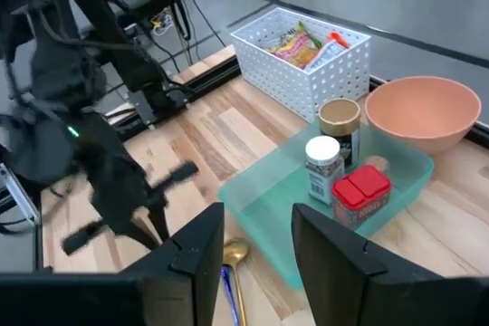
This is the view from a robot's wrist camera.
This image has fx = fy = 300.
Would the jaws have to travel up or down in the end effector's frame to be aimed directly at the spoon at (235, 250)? Down
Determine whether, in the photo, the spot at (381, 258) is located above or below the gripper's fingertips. Below
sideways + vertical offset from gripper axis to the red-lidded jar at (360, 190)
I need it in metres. Right 0.151 metres / down 0.105 metres
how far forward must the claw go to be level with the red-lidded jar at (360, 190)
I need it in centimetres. Approximately 24.1 centimetres
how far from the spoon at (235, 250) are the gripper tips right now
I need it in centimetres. Approximately 35.4 centimetres
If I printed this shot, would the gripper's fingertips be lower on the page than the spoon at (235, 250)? No
